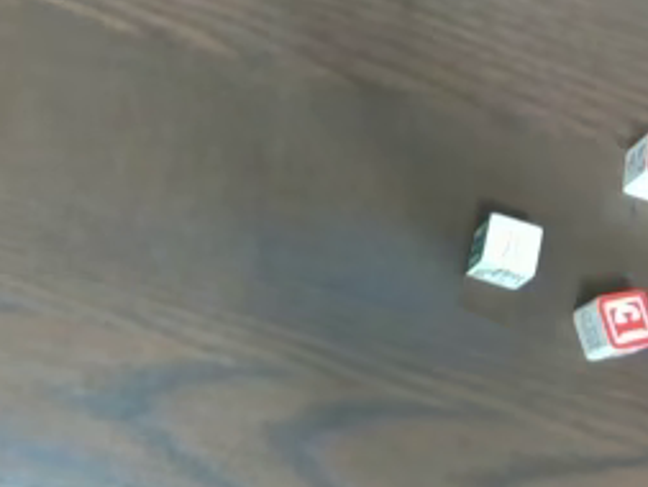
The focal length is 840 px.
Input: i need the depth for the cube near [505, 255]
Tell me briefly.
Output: The cube near [505, 255] appears at a camera distance of 45 centimeters.
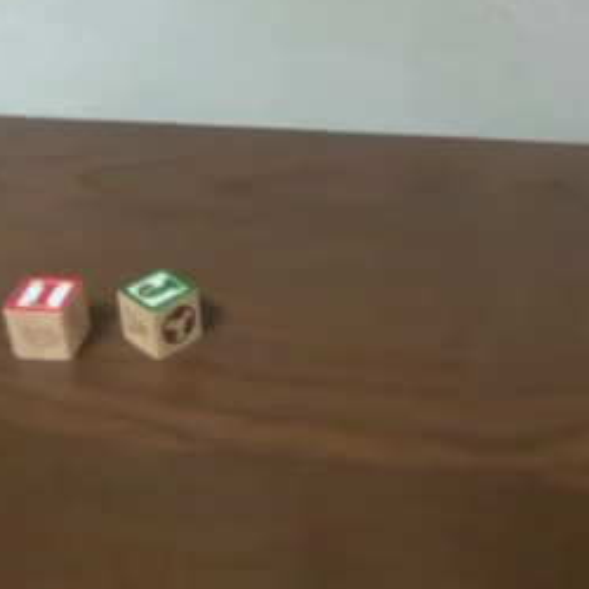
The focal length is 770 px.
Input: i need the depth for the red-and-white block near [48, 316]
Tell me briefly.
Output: The red-and-white block near [48, 316] appears at a camera distance of 37 centimeters.
